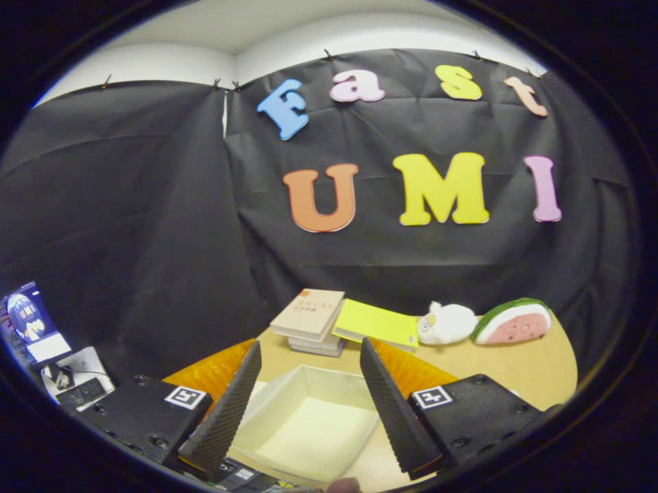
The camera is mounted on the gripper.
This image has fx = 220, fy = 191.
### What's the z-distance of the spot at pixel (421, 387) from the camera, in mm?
I'd estimate 77 mm.

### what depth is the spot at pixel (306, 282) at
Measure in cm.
Roughly 98 cm.

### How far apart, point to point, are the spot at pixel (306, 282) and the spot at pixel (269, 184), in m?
0.54 m or so.

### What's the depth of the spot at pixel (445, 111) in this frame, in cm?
The spot at pixel (445, 111) sits about 63 cm away.

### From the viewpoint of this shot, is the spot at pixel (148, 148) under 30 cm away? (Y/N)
N.

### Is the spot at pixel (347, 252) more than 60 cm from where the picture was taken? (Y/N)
Y.

